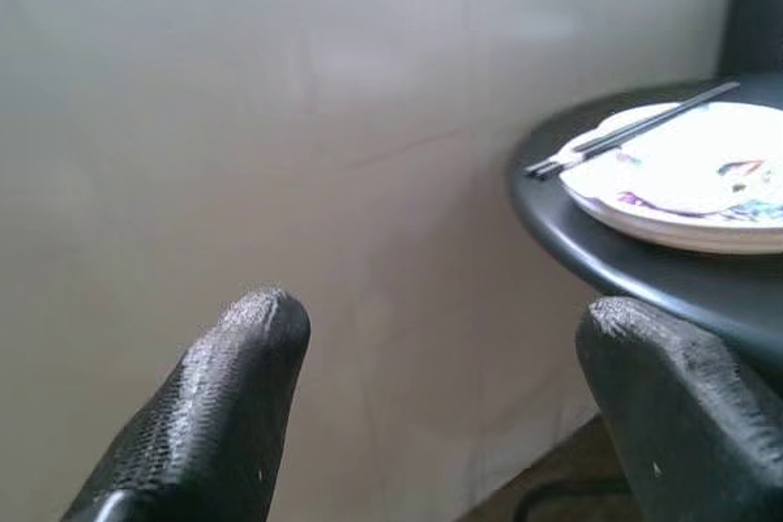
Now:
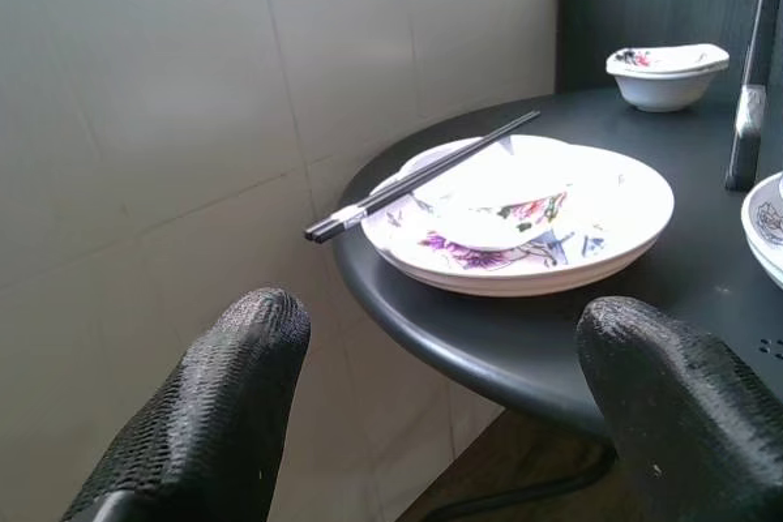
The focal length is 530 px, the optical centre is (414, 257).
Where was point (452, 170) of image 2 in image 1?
[655, 130]
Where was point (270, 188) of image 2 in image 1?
[440, 144]
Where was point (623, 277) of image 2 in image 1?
out of view
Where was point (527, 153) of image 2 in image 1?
[733, 119]
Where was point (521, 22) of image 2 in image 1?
[691, 1]
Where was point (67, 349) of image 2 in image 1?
[255, 270]
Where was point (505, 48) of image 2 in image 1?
[671, 27]
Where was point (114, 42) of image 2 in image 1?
out of view
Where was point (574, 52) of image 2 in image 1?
[743, 36]
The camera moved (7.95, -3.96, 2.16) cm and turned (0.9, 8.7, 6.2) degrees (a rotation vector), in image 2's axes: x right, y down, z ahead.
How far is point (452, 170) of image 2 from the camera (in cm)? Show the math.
Match in image 1: (655, 130)
Lens distortion: small
Without the rotation = (655, 130) rotated by (-0.9, -8.7, -6.2) degrees = (549, 126)
Parallax in x = 549 − 452 = 97 px
Pixels from centre = 549 − 414 = 135 px
Depth = (focal length × move right − pixels from centre × move ahead) / parallax = (530 × 7.95 − 135 × 2.16) / 97 = (4213.5 − 291.6) / 97 = 3921.9 / 97 = 40.4 cm
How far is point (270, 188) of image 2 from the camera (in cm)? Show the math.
Match in image 1: (440, 144)
Lens distortion: small
Without the rotation = (440, 144) rotated by (-0.9, -8.7, -6.2) degrees = (348, 154)
Parallax in x = 348 − 270 = 78 px
Pixels from centre = 348 − 414 = -66 px
Depth = (focal length × move right − pixels from centre × move ahead) / parallax = (530 × 7.95 − (-66) × 2.16) / 78 = (4213.5 − (-142.56)) / 78 = 4356.06 / 78 = 55.8 cm
